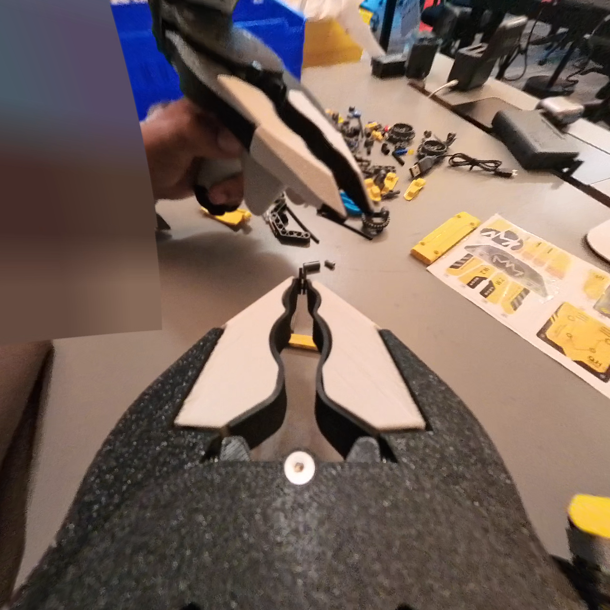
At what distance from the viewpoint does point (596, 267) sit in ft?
0.806

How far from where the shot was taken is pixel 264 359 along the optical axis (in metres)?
0.082

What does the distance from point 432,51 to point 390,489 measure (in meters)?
0.709

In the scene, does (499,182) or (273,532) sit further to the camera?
(499,182)

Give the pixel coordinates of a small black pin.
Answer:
(301, 278)

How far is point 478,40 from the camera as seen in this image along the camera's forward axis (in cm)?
216.9

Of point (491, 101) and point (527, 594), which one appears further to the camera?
point (491, 101)

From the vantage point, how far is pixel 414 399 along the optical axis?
0.230ft

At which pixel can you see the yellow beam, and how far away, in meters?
[301,341], 0.199 meters

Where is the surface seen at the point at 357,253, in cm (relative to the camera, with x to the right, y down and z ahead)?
(5.4, -5.2, 25.9)

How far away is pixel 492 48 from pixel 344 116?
0.267 meters

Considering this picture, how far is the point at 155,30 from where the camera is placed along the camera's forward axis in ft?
0.560

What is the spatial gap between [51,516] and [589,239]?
1.604ft

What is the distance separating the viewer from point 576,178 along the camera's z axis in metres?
0.328

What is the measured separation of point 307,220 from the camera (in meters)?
0.287

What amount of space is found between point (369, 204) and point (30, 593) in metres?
0.191

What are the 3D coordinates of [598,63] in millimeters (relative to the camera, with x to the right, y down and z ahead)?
(1482, -1223, 1294)

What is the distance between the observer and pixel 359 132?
389mm

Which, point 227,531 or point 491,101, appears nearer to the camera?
point 227,531
